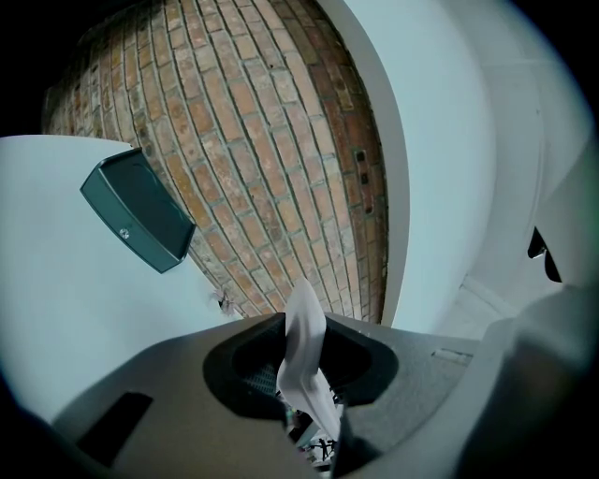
Input: What's the camera depth reading for the spot at (242,141)?
Output: 12.5 inches.
Input: What's the camera depth reading for the spot at (195,259)?
Output: 15.9 inches.
Input: What's the camera depth reading for the spot at (242,273)?
Output: 18.6 inches.
Input: What's the camera depth reading for the spot at (201,277)?
Output: 15.7 inches.
Input: What's the camera depth reading for the spot at (357,195)?
Output: 18.5 inches.
Input: What's the camera depth reading for the spot at (243,236)?
Output: 16.6 inches.
Input: In three-dimensional space, how far apart are the spot at (201,277) and the spot at (195,259)?
Output: 2.5 inches.
Input: Say the depth of the spot at (398,312).
Output: 26.1 inches.
